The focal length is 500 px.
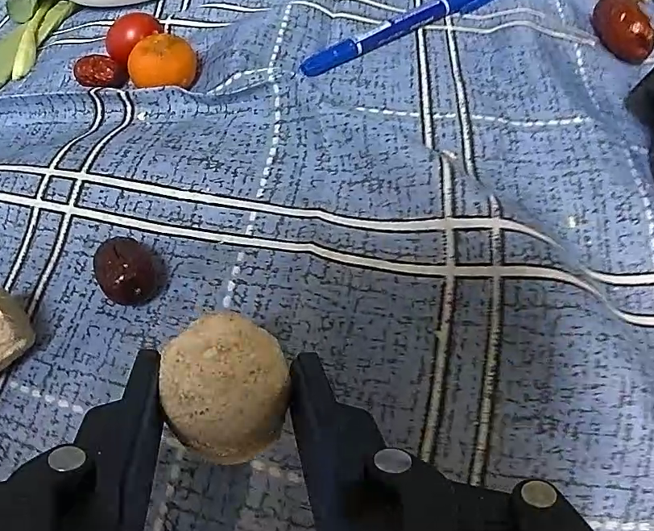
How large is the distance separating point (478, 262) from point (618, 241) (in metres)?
0.06

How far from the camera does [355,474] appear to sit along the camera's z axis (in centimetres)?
8.1

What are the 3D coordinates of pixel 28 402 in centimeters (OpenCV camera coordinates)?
(-9.5, 4.7, 13.6)

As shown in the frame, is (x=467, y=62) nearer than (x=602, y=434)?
No

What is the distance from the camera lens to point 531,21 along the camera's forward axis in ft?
0.74

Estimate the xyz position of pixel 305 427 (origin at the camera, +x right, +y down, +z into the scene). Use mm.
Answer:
(-3, 33, 98)

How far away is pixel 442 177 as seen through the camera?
6.20 inches

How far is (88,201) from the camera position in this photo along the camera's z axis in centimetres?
17.4

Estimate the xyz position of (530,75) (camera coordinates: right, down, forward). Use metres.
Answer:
(0.097, -0.083, 0.202)

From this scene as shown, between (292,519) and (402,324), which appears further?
(402,324)

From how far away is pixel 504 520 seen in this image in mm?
72

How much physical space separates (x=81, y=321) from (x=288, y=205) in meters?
0.08

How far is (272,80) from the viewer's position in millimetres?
188

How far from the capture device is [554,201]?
0.559 ft

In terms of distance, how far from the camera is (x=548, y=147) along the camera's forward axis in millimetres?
181

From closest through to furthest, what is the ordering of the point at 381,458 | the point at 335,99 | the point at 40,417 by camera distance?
the point at 381,458 → the point at 40,417 → the point at 335,99

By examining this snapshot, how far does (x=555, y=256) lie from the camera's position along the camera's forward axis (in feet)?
0.47

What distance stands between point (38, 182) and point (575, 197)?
21.3cm

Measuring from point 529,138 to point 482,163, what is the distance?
27 mm

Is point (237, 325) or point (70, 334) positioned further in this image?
point (70, 334)

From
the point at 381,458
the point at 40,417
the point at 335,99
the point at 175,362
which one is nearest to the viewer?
the point at 381,458

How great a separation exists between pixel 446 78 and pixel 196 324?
159 mm

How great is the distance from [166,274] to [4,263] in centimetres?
7.2
